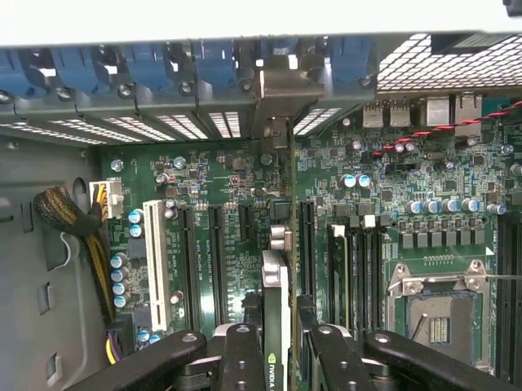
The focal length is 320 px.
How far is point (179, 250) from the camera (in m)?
0.221
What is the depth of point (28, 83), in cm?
9.7
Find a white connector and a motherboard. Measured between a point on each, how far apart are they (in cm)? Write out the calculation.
White connector: at (152, 208), depth ~ 20.5 cm
Motherboard: at (400, 226), depth ~ 22.7 cm
Offset across the image ~ 16.8 cm
Depth offset = 22.7 - 20.5 = 2.2 cm
Straight-line distance = sqrt(offset across the image**2 + depth offset**2) = sqrt(16.8**2 + 2.2**2) = 16.9 cm
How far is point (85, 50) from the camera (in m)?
0.092
